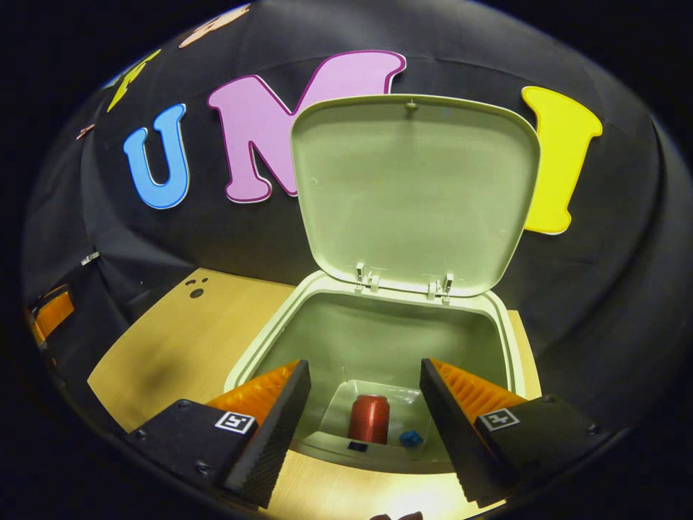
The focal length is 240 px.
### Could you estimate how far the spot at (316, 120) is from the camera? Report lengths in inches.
Roughly 5.9 inches.

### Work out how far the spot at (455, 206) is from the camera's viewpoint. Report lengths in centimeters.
Estimated at 16.2 centimeters.

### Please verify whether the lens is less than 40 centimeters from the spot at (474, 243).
Yes

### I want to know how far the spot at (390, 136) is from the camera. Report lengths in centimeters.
Around 14.3 centimeters.

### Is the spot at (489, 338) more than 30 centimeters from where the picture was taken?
No

